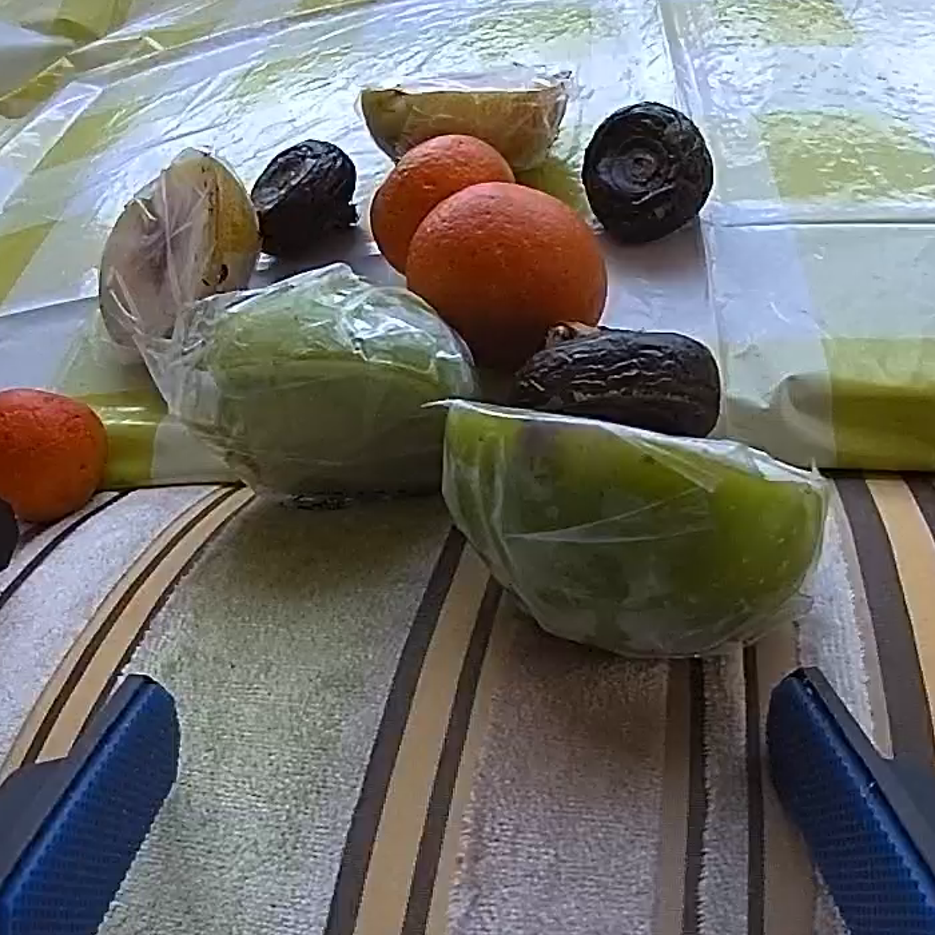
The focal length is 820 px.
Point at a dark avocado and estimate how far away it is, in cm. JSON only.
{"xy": [625, 378], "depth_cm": 15.2}
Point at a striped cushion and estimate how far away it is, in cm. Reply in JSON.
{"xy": [470, 916], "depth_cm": 9.8}
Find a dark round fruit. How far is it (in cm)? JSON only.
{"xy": [647, 154], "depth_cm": 20.8}
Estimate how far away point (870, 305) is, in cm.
18.7
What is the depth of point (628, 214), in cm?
20.9
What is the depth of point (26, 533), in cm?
18.8
